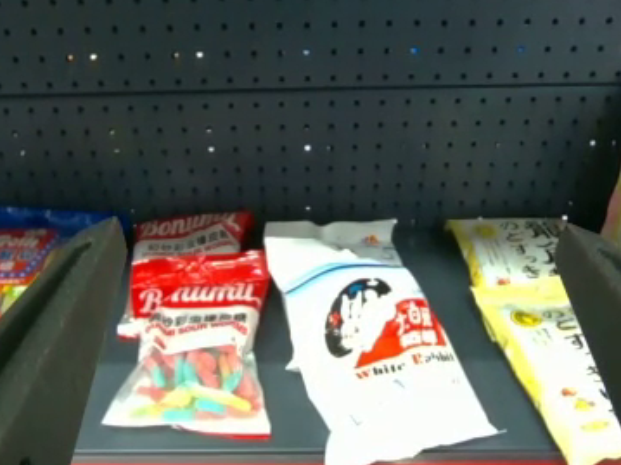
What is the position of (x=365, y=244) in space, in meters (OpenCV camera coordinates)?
(0.059, 0.014, 0.622)

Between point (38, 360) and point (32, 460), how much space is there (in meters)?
0.015

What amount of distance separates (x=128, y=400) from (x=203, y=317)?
0.094m

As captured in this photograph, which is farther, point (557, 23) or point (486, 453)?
point (557, 23)

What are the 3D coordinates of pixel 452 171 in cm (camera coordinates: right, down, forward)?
(15.2, -6.4, 62.5)

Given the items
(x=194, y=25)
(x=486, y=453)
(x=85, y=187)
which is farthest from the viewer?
(x=85, y=187)

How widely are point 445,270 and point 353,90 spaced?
206mm

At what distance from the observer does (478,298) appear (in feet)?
1.804

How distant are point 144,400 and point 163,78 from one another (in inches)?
11.81

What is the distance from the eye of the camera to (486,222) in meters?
0.643

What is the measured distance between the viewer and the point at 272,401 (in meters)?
0.468

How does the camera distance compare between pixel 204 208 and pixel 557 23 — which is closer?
pixel 557 23

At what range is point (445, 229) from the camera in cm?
66.0

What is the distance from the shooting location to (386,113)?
0.582 meters

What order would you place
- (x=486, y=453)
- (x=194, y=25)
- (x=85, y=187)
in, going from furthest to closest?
(x=85, y=187) → (x=194, y=25) → (x=486, y=453)

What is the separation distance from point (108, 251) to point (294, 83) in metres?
0.467

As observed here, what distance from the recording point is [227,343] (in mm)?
481

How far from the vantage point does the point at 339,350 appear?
46.8cm

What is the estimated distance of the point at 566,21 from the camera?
535 mm

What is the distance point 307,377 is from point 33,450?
0.394m

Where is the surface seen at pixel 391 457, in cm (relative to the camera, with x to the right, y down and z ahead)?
(5.9, 16.5, 41.1)

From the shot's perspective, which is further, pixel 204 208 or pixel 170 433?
pixel 204 208

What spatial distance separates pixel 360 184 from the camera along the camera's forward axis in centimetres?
63.2
